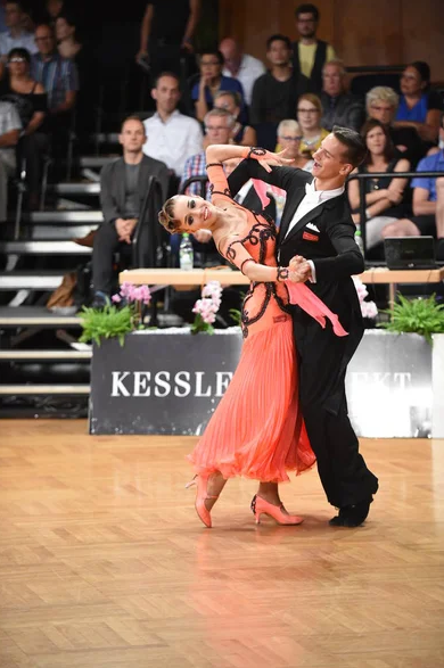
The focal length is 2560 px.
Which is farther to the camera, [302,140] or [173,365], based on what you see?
[302,140]

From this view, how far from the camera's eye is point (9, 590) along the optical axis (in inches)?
333

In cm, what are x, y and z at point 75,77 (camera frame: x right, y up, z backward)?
(-124, 216, -2164)

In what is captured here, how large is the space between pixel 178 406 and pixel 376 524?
15.8ft

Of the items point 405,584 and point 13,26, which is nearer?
point 405,584

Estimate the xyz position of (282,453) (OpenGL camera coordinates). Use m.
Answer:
(0.24, -0.47, -10.00)

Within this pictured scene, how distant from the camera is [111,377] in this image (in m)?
15.2

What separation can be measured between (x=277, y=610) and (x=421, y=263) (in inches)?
290

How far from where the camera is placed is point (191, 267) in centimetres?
1577

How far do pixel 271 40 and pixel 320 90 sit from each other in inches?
22.2

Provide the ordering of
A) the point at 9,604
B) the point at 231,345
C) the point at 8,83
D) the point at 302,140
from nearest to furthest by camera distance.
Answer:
the point at 9,604 < the point at 231,345 < the point at 302,140 < the point at 8,83

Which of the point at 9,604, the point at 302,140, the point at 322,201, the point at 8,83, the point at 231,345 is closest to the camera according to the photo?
the point at 9,604

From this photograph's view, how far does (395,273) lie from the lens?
49.2ft

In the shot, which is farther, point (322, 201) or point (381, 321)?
point (381, 321)

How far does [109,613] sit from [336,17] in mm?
15641

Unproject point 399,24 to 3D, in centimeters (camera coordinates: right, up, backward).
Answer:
(158, 277, -2290)

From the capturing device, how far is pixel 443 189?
54.6 ft

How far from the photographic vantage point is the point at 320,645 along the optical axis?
7.16 m

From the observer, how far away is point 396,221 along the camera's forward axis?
1687 centimetres

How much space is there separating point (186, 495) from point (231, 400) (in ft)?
5.06

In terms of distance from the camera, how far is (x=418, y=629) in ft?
24.4

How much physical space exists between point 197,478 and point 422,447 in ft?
13.0

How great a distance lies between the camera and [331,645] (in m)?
7.15
